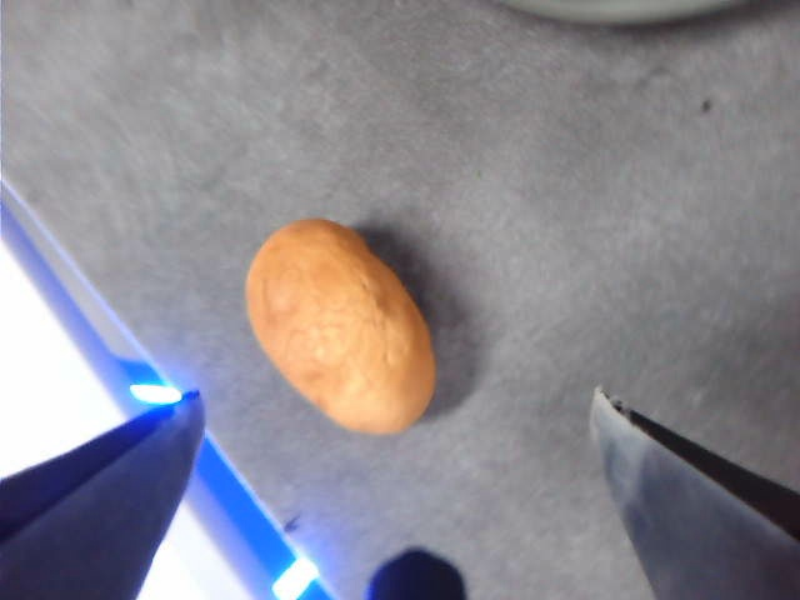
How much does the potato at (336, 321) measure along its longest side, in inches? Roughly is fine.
4 inches

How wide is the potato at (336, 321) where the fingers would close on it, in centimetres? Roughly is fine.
6 centimetres

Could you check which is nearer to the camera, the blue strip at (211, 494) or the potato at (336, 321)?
The blue strip

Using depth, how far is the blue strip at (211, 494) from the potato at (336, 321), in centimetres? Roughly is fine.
12 centimetres

